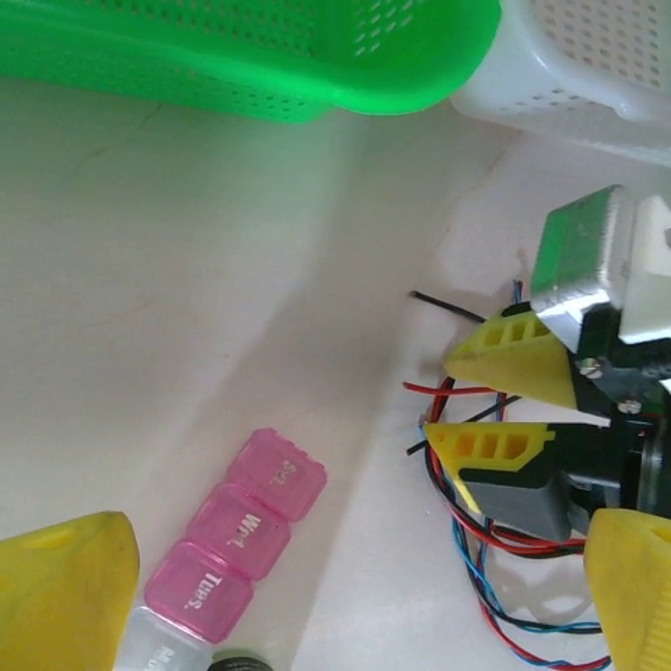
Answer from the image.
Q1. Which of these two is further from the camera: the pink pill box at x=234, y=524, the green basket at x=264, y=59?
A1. the pink pill box

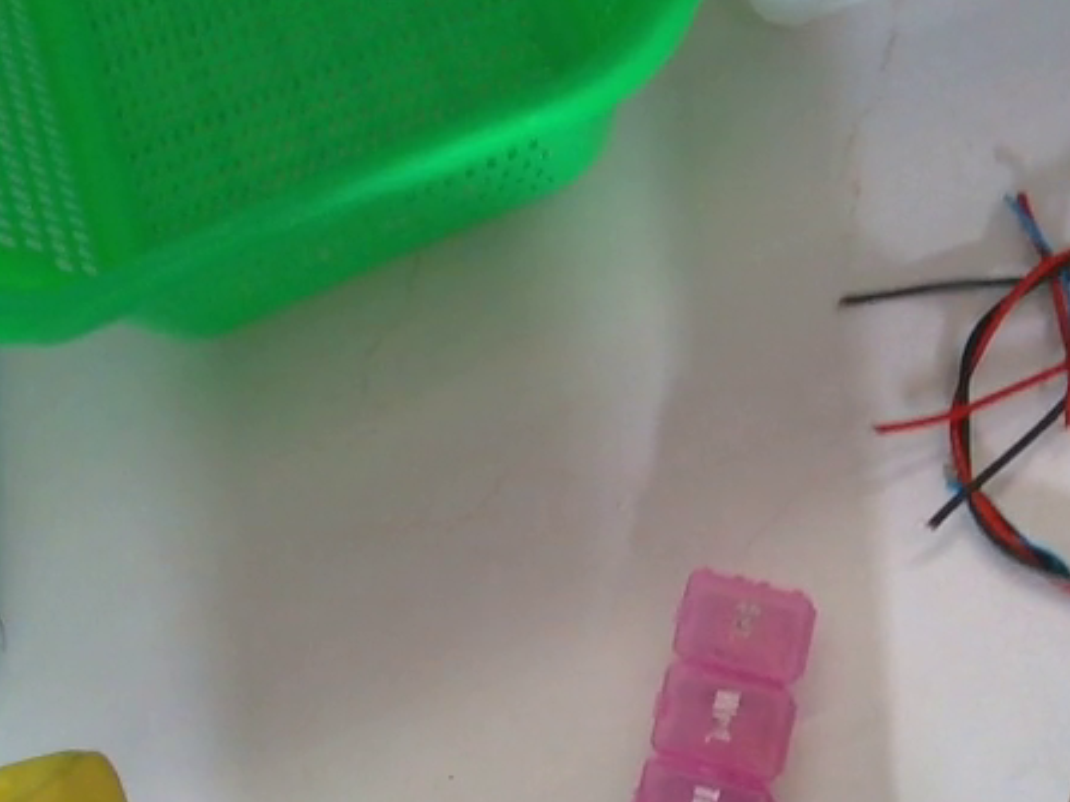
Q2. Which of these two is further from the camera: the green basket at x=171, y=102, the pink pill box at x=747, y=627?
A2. the green basket

